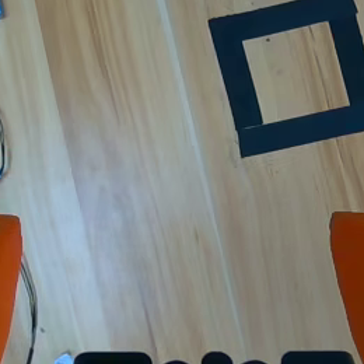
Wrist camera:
Seen from the camera, the square located at (x=280, y=13) lies at a depth of 39.8 cm.
The segment joining the spot at pixel (x=28, y=162) and the square located at (x=280, y=13) has a length of 20.9 cm.
In camera coordinates, the spot at pixel (x=286, y=343) has a depth of 38.4 cm.
